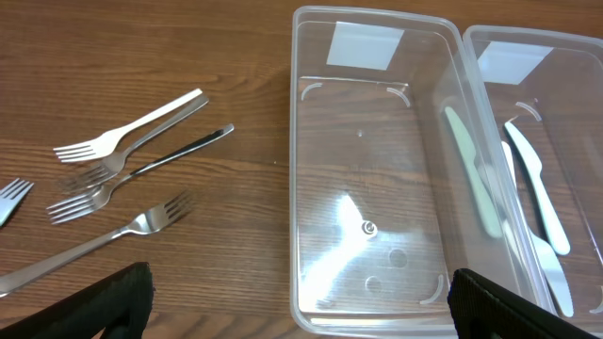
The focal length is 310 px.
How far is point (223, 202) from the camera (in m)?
0.325
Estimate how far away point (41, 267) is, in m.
0.279
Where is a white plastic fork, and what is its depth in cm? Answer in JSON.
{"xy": [95, 149], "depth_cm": 33.2}
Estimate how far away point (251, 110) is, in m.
0.378
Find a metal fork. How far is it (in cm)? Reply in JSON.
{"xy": [162, 216], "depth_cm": 30.9}
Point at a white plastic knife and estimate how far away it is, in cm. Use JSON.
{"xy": [553, 229], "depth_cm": 34.2}
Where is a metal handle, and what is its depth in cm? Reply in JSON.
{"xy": [22, 277], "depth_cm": 27.4}
